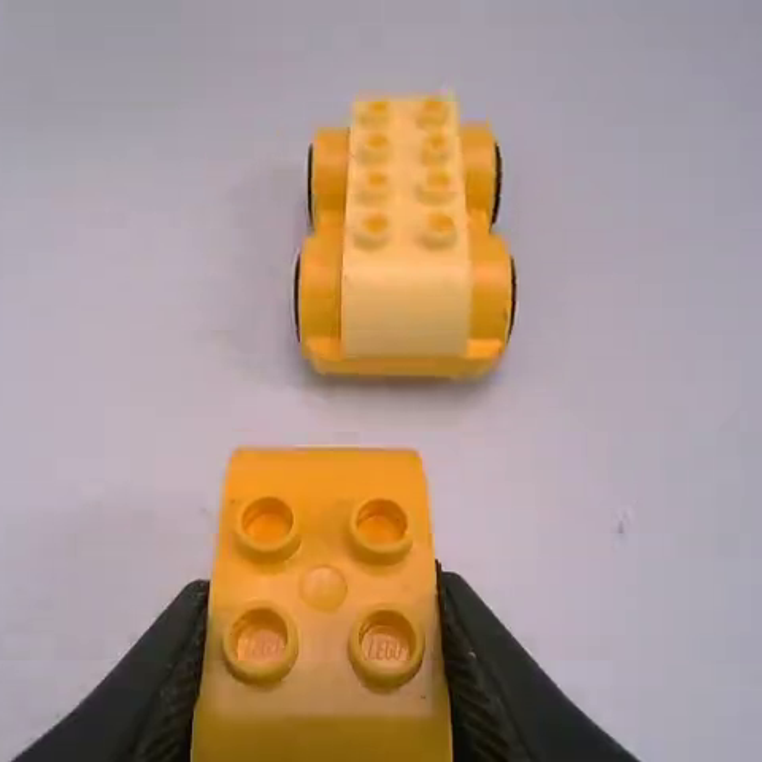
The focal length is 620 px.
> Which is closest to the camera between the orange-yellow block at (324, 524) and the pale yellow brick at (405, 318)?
The orange-yellow block.
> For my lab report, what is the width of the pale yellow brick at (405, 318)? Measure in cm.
3.0 cm.
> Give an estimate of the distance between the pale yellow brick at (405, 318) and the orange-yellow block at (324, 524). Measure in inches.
3.0 in.
